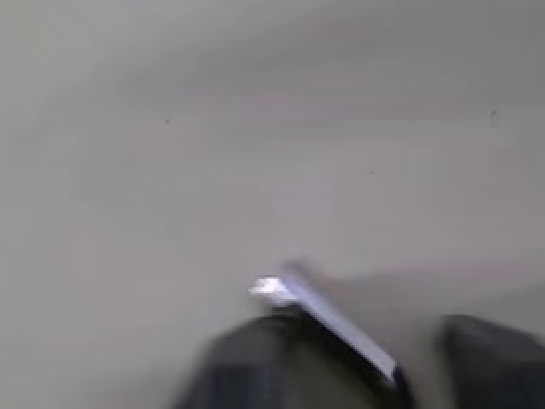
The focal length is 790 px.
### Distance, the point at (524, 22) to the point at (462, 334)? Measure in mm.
45

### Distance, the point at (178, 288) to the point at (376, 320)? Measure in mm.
26

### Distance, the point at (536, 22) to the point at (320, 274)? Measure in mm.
44

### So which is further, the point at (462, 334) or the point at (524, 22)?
point at (524, 22)

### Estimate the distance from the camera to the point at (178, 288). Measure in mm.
102

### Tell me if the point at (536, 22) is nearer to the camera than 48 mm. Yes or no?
no

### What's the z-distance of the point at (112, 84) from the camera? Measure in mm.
106

